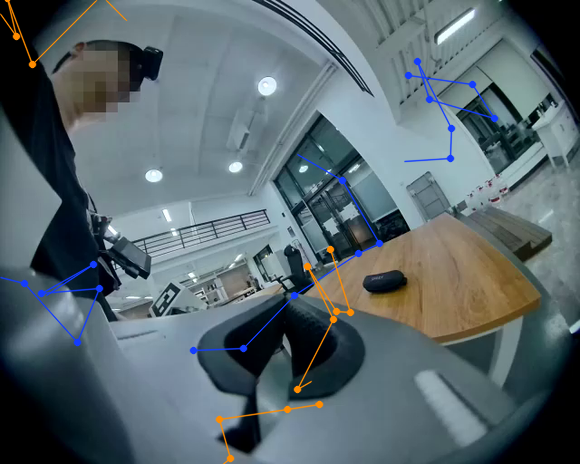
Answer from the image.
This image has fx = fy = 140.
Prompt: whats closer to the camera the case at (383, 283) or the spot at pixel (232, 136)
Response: The case at (383, 283)

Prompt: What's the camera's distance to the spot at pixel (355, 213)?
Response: 3.71 m

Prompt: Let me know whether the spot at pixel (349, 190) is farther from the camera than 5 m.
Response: No

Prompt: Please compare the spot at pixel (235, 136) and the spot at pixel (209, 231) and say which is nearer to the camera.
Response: The spot at pixel (235, 136)

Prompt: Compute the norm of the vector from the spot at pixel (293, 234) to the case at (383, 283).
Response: 4.96 m

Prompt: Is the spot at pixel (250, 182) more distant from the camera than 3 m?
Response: Yes

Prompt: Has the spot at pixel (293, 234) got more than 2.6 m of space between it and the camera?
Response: Yes

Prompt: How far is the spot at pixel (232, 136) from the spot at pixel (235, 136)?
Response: 0.22 m

